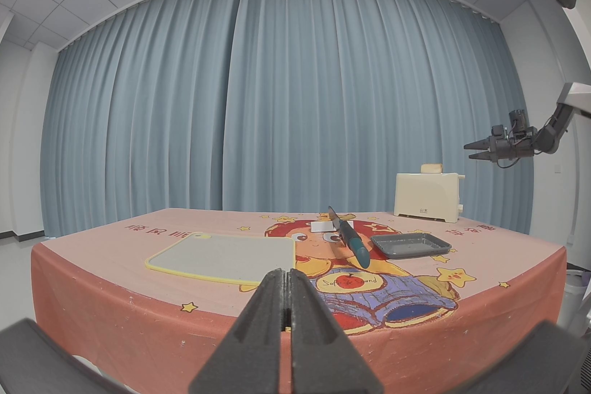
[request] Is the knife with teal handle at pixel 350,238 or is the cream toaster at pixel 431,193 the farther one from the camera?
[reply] The cream toaster.
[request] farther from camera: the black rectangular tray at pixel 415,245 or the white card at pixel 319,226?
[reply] The white card.
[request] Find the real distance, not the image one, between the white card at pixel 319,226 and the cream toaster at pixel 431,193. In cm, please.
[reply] 40.0 centimeters.
